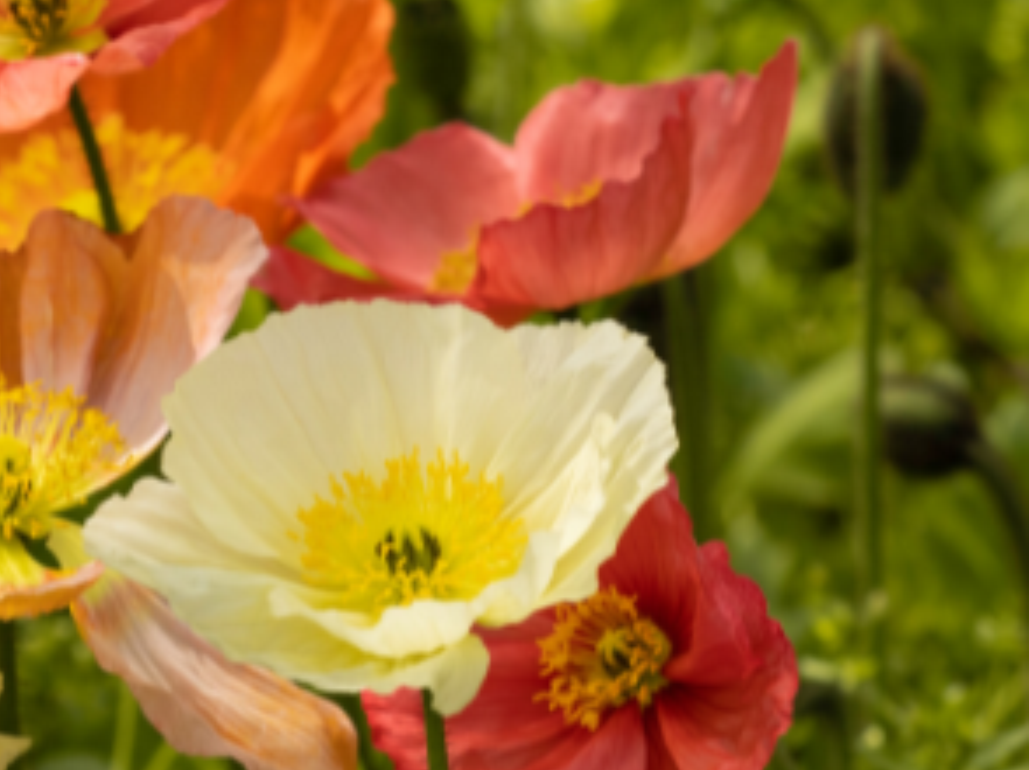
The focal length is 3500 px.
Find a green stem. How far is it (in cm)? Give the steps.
Pixel: (869, 330)
Edges: (869, 29), (876, 645)
Apparent span = √((876 - 869)² + (645 - 29)²) = 616 px
True span ≈ 10.4 cm
Distance = focal length · true span / apparent span = 3500 · 10.4 / 616 = 59.1 cm
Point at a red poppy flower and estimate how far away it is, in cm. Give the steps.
Pixel: (554, 197)
Edges: (260, 281), (785, 134)
Apparent span = √((785 - 260)² + (281 - 134)²) = 545 px
True span ≈ 7.1 cm
Distance = focal length · true span / apparent span = 3500 · 7.1 / 545 = 45.6 cm
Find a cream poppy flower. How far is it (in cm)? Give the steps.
Pixel: (390, 491)
Edges: (96, 554), (670, 421)
Apparent span = √((670 - 96)² + (554 - 421)²) = 589 px
True span ≈ 6.5 cm
Distance = focal length · true span / apparent span = 3500 · 6.5 / 589 = 38.6 cm
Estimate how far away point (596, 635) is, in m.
0.412
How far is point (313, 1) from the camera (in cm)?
48.1
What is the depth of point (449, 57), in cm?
62.3
